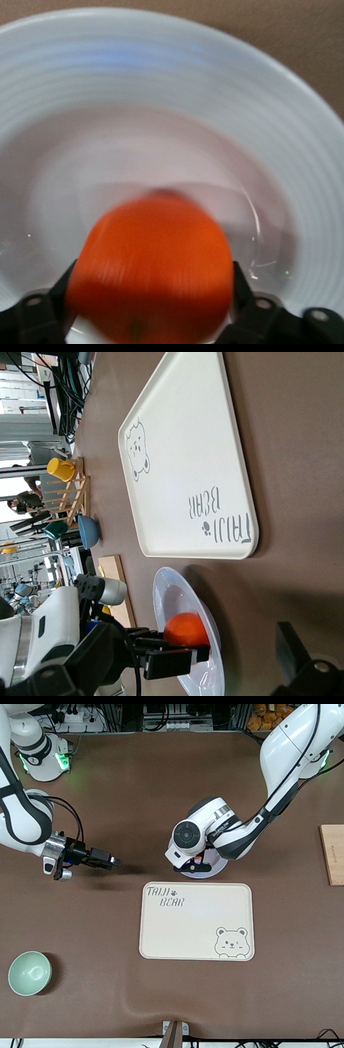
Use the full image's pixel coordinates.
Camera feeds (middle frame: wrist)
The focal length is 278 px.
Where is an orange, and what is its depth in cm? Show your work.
Position in the image: (185, 628)
Opposite edges: (186, 612), (186, 646)
Apparent size = 646 - 612 = 34 px
Real size: about 4.8 cm
Depth = focal length * real size / apparent size = 278 * 4.8 / 34 = 39.2 cm
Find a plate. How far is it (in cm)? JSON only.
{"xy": [173, 585], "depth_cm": 43.4}
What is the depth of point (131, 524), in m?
0.67
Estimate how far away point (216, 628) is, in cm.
37.2
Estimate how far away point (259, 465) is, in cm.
26.3
